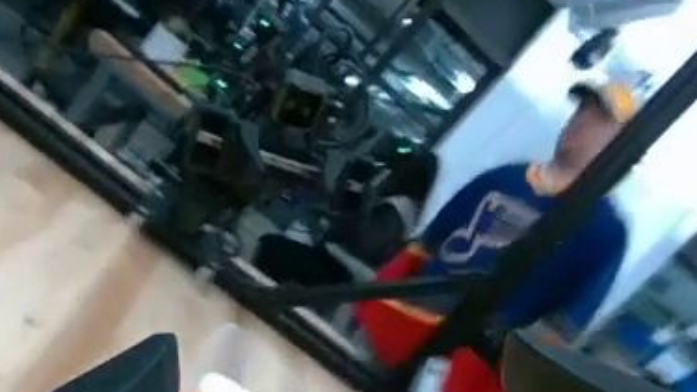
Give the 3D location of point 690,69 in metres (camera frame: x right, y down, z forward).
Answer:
(0.416, -0.152, 0.793)

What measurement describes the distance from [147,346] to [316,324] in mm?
794

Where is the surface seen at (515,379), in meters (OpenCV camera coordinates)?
(0.028, 0.031, 0.101)

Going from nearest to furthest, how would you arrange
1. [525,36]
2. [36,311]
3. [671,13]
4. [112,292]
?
[36,311], [112,292], [671,13], [525,36]

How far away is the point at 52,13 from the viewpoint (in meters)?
3.73

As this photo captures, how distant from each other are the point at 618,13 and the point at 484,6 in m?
0.78

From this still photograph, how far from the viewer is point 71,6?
366.7cm

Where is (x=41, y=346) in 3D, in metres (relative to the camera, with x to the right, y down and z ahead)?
(-0.219, 0.107, 0.402)

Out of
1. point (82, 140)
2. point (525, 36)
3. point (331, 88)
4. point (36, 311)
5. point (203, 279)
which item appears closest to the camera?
point (36, 311)

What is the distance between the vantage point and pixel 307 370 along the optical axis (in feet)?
2.47

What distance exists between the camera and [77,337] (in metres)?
0.44

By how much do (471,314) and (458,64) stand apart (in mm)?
3429

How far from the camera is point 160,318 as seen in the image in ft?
1.88

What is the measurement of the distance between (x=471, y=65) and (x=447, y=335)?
344.6 cm

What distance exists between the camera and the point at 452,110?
13.318ft

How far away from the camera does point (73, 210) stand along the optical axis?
0.64 meters

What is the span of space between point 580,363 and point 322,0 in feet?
13.67

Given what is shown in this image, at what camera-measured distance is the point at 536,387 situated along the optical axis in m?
0.09

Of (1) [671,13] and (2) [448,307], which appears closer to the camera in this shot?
(2) [448,307]

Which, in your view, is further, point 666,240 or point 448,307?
point 666,240

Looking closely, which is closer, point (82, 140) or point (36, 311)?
point (36, 311)

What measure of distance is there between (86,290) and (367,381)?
1.477 feet

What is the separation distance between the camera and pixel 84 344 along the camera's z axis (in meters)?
0.44
